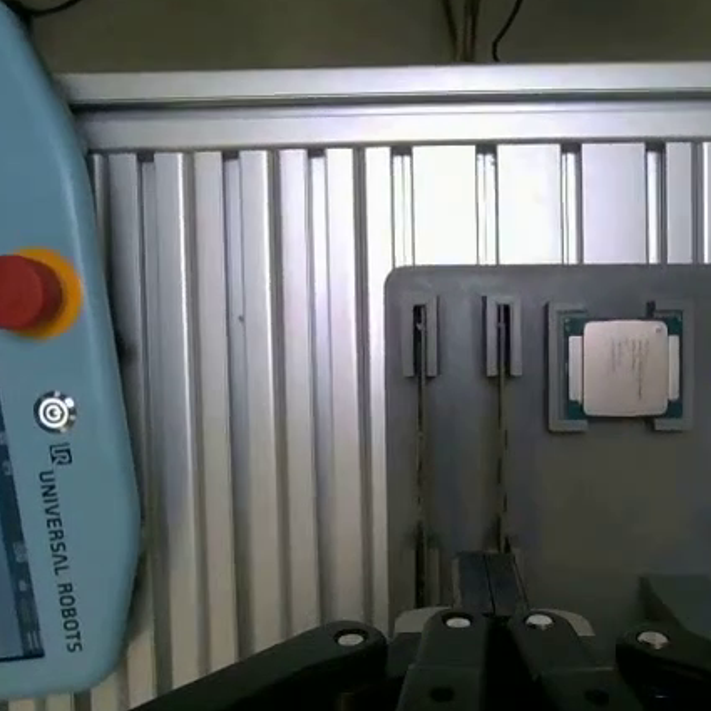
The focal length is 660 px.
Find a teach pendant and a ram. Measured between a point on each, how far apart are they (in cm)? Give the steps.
Teach pendant: at (0, 462), depth: about 27.7 cm
Ram: at (501, 447), depth: about 30.3 cm
Difference across the image: about 21.5 cm
Depth difference = 30.3 - 27.7 = 2.6 cm
Distance = sqrt(difference across the image^2 + depth difference^2) = sqrt(21.5^2 + 2.6^2) = 21.7 cm
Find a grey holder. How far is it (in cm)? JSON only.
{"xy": [621, 514], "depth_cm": 30.5}
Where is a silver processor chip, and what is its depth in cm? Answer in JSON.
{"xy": [624, 367], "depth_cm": 28.9}
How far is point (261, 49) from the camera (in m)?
1.161
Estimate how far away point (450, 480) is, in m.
0.305
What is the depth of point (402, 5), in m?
1.157
